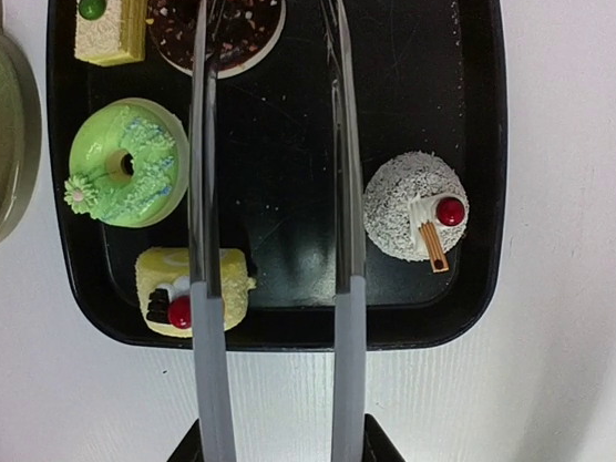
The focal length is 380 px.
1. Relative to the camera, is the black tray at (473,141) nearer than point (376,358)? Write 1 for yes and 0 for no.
1
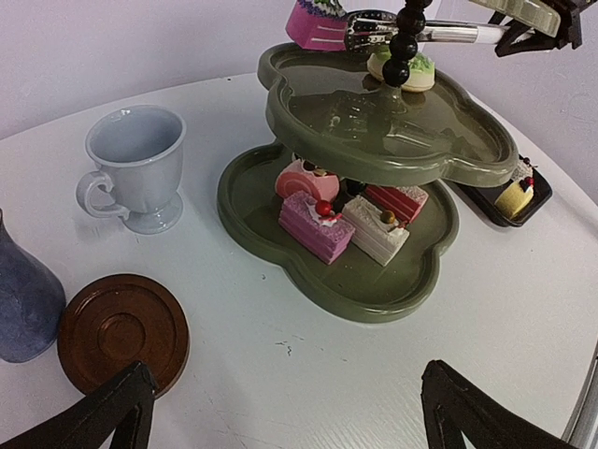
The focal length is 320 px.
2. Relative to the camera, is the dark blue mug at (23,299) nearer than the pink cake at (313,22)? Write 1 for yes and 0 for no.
1
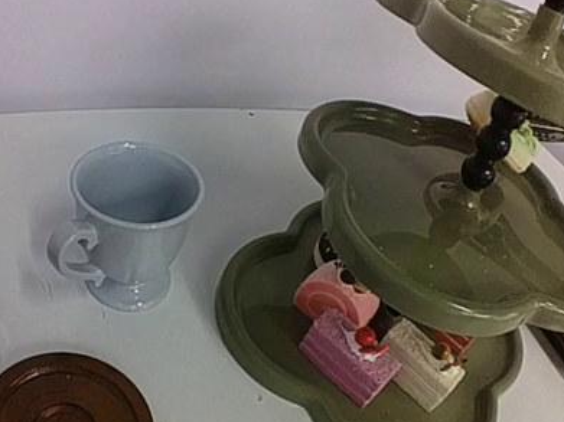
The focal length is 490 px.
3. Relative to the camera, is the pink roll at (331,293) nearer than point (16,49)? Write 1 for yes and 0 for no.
1
